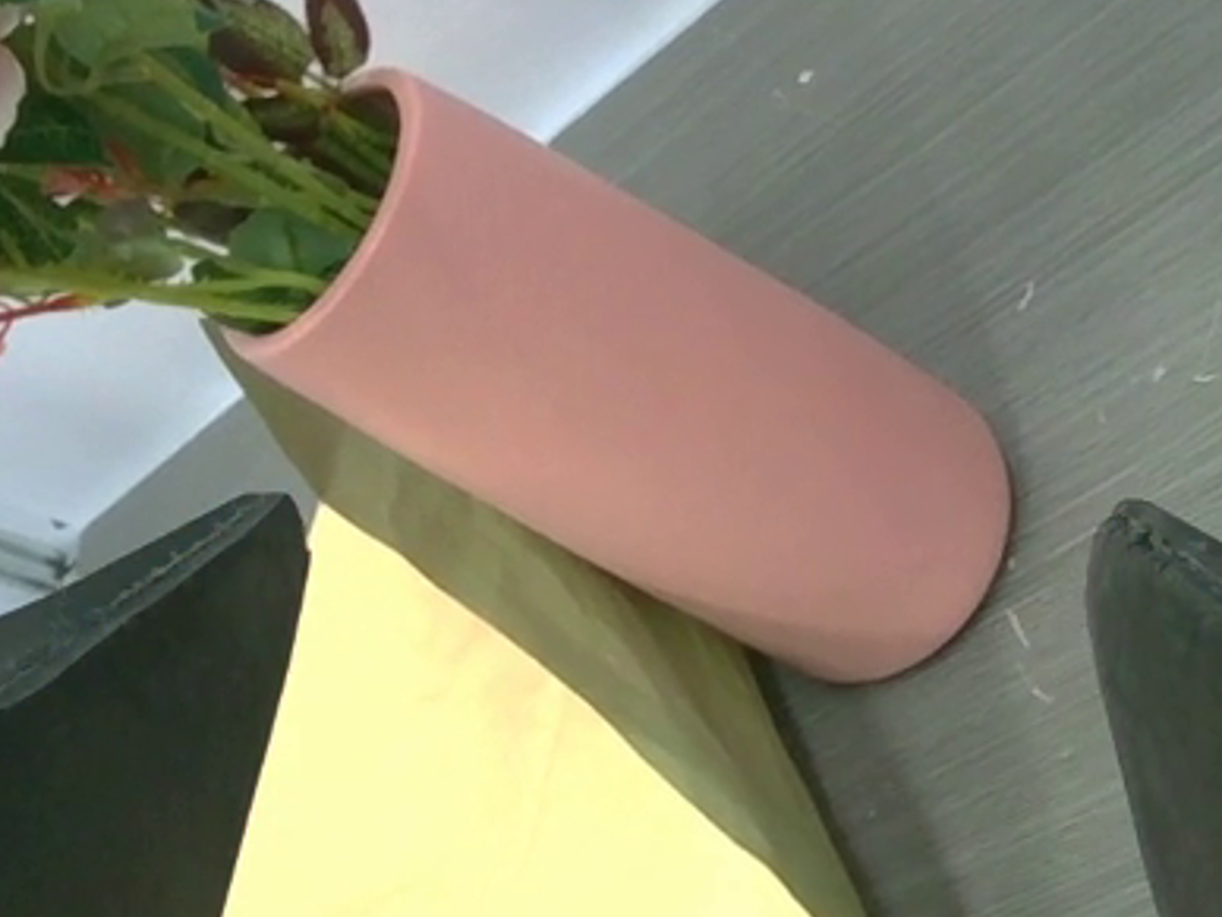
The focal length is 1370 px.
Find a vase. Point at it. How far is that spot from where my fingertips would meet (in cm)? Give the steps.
Where the fingertips would meet: pixel (683, 533), depth ≈ 14.9 cm
Vase: pixel (546, 341), depth ≈ 36.4 cm
Ahead = object depth - fingertip depth = 36.4 - 14.9 = 21.5 cm
Right of the fingertips ≈ -4.1 cm
Down from the fingertips ≈ -2.5 cm
Total distance = √(ahead² + right² + down²) = √(21.5² + (-4.1)² + (-2.5)²) = 22.0 cm
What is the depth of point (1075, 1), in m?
0.599
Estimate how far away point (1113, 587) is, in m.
0.141
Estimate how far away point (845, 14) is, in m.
0.703
